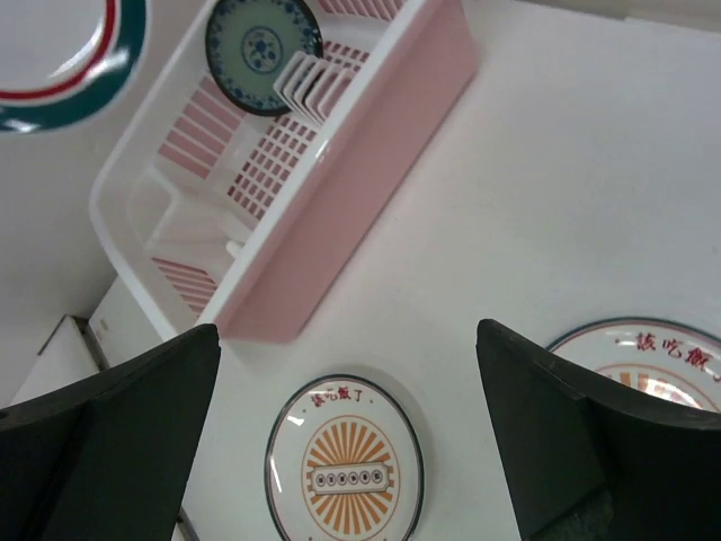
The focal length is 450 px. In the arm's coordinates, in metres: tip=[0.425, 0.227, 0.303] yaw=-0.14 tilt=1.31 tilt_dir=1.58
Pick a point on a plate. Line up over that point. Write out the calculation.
Plate: pixel (344, 461)
Spot straight below the gripper: (516, 405)
Error right in the image ≈ -0.169 m
Error up in the image ≈ -0.042 m
Image right, in the arm's axes = (cos(yaw), sin(yaw)) = (cos(-0.14), sin(-0.14)) = (0.990, -0.140)
Image up, in the arm's axes = (-sin(yaw), cos(yaw)) = (0.140, 0.990)
Move = error right × image right + error up × image up = -0.169 × (0.990, -0.140) + (-0.042) × (0.140, 0.990) = (-0.173, -0.018) m
Target = tip + move = (0.425, 0.227) + (-0.173, -0.018) = (0.252, 0.209) m
Length of the move = √((-0.173)² + (-0.018)²) = 0.174 m
Lined up already (within 0.02 m)? 0.174 ≥ 0.02, so no
